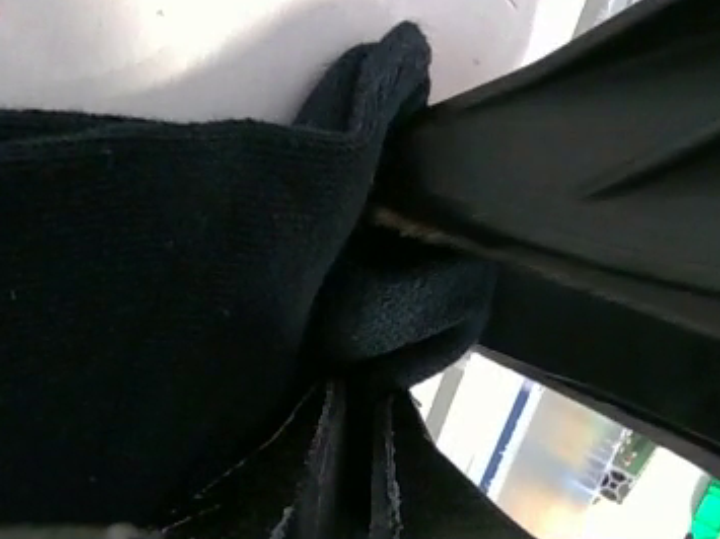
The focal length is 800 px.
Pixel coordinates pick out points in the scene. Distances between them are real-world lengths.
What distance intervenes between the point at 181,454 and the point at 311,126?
53 mm

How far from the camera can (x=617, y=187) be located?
10.8 centimetres

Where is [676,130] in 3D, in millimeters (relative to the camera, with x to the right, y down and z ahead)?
(45, -20, 111)

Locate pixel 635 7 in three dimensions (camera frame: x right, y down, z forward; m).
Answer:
(0.040, -0.038, 0.114)

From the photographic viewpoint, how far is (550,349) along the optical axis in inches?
5.81

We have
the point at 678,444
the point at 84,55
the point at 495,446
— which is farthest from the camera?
the point at 495,446

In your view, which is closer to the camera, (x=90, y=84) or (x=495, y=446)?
(x=90, y=84)

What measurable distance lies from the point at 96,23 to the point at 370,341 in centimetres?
6.9

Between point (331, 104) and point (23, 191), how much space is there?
1.99 inches

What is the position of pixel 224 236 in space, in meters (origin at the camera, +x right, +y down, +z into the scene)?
(-0.018, -0.004, 0.108)

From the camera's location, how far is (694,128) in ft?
0.362

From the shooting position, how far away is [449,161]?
11.8cm

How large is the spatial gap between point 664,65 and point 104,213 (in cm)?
8.2

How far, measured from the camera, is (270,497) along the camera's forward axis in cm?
8.7

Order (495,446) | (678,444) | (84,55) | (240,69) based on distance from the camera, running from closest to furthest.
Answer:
(84,55) → (240,69) → (678,444) → (495,446)

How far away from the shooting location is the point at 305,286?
123mm

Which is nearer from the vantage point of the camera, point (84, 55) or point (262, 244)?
point (84, 55)

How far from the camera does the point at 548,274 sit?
112 millimetres

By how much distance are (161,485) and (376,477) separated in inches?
1.62

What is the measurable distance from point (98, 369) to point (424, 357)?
6.1 centimetres

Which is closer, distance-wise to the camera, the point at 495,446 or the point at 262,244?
the point at 262,244

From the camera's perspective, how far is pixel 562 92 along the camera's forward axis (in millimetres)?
119

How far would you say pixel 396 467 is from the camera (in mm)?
97
